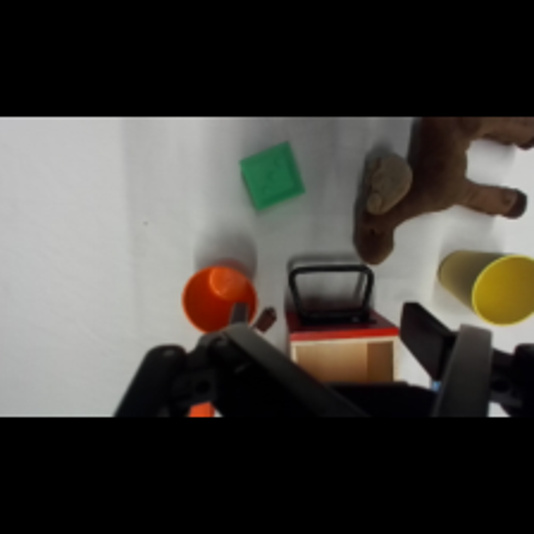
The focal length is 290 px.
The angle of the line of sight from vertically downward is 13 deg.
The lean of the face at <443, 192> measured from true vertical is 73 deg.
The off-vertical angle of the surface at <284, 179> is 82 deg.
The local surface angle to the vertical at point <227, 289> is 88 deg.
